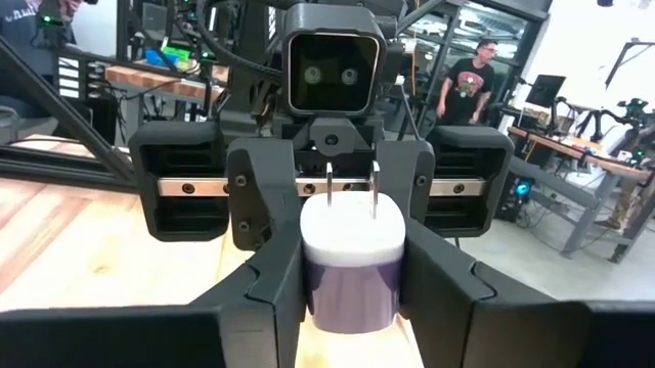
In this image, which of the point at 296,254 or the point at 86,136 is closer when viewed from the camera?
the point at 296,254

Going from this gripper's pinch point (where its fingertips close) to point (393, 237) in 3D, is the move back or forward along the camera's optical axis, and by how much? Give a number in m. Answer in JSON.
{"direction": "back", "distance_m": 0.019}

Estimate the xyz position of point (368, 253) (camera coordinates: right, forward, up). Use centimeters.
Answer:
(1.1, 8.8, -1.9)

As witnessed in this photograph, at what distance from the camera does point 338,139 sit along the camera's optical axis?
0.165 meters

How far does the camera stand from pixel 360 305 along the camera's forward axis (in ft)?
0.301

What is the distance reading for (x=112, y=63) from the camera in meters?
1.415

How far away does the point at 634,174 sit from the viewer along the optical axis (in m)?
2.544

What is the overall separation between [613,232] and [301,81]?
3.759 m

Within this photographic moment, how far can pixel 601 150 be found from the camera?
295.9cm

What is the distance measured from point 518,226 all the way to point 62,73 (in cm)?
353.2

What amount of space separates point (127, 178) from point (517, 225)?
3.433 meters

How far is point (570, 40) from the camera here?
460.2cm

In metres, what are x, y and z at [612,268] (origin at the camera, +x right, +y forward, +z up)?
(2.401, 2.752, -0.729)

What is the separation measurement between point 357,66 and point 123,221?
41.9 centimetres

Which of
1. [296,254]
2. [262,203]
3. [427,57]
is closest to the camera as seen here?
[296,254]

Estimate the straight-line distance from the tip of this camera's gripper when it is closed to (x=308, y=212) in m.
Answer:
0.021

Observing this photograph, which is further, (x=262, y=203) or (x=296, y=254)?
(x=262, y=203)

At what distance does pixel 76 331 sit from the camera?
3.4cm

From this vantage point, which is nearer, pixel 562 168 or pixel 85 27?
pixel 85 27

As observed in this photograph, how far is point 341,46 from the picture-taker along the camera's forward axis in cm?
15.3

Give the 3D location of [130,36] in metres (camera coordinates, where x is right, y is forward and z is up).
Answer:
(-0.891, 1.504, 0.663)

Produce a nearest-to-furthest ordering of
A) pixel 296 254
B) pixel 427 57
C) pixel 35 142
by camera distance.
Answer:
1. pixel 296 254
2. pixel 35 142
3. pixel 427 57

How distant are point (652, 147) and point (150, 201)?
3.808 m

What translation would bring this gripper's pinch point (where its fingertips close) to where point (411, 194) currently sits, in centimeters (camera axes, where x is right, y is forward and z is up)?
(2.8, 4.0, 1.3)

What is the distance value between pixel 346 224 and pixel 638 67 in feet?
14.811

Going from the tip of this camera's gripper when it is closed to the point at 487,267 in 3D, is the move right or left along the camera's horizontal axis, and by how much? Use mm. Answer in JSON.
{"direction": "right", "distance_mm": 24}

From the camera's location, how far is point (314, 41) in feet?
0.494
